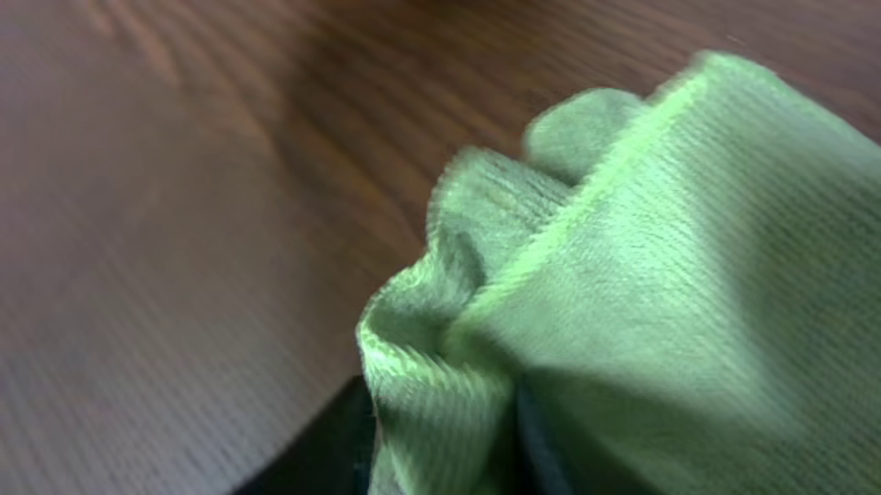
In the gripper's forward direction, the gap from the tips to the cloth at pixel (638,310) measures 21 mm.
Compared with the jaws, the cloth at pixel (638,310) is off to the right.
